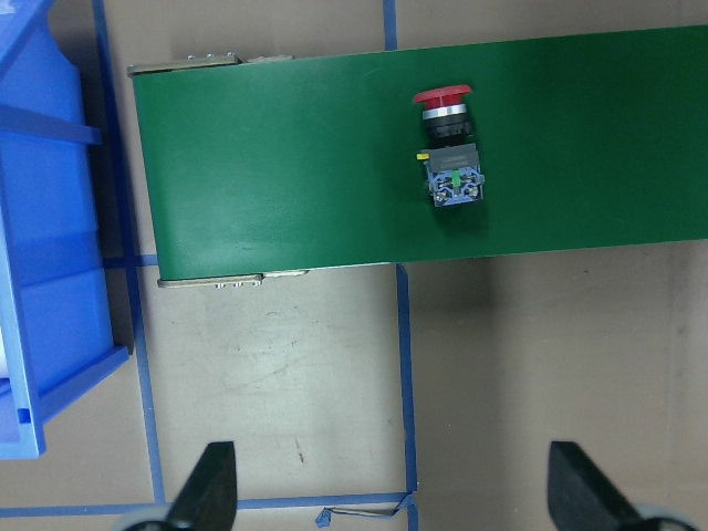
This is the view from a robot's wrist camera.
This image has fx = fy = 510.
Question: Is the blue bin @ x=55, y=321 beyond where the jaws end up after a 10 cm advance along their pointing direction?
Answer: Yes

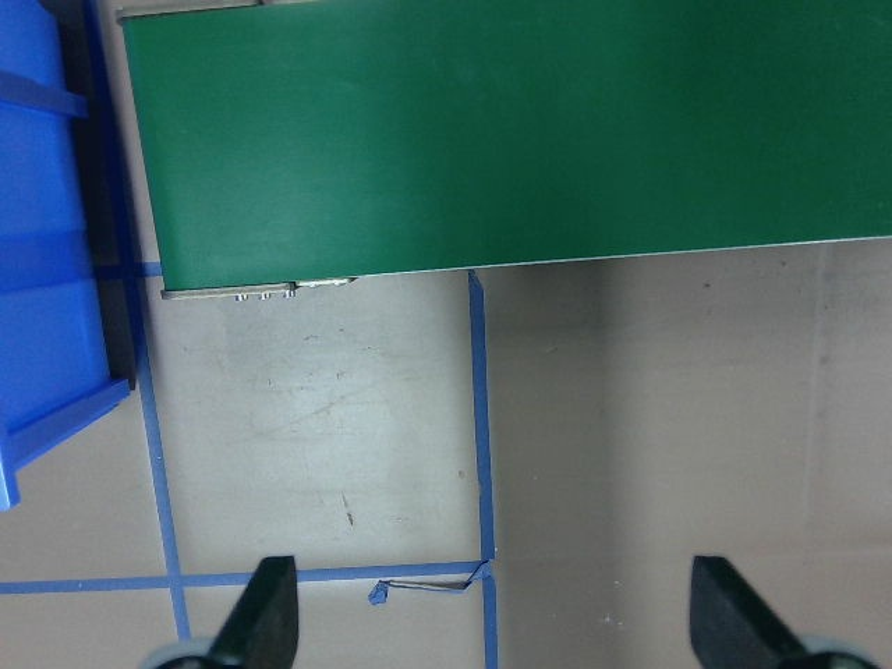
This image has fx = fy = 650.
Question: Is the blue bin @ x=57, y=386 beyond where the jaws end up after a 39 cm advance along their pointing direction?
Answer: No

